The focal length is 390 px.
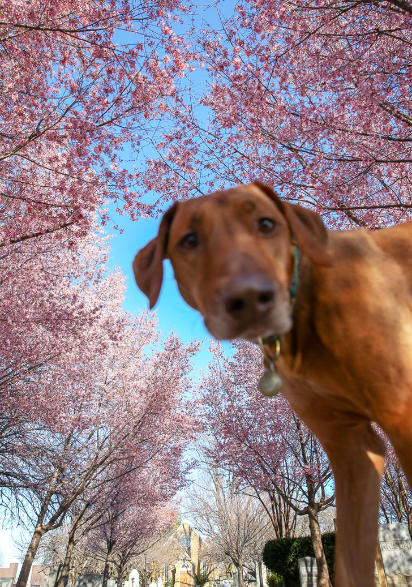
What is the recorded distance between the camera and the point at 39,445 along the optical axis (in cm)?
1399

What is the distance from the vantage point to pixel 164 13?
24.8 feet

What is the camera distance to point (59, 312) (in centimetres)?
1227

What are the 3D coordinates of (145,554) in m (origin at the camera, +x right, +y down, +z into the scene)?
(-6.58, 28.21, 42.00)

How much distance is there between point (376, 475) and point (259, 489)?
16686mm

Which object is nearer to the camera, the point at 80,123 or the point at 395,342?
the point at 395,342

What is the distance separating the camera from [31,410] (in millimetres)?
12586

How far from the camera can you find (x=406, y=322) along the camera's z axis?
150 cm

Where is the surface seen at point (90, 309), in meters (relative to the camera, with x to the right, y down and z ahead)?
(-4.09, 0.56, 13.73)

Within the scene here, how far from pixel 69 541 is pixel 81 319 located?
31.2 ft

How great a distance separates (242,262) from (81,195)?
7856mm

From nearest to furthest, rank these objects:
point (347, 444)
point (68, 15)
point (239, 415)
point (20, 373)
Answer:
point (347, 444)
point (68, 15)
point (20, 373)
point (239, 415)

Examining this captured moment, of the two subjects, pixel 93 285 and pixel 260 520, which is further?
pixel 260 520

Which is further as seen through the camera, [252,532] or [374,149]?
[252,532]

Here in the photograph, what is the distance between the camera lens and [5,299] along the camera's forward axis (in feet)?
36.8

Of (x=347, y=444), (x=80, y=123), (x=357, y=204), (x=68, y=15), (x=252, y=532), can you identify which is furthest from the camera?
(x=252, y=532)

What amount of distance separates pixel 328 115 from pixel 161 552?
56226 millimetres

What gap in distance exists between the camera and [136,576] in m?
30.0

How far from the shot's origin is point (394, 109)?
723 cm

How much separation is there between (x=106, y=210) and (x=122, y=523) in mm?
22951

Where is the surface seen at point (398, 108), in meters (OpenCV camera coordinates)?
(3.77, -3.63, 7.62)

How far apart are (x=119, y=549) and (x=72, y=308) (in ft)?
75.4

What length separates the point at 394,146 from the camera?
8.05 m
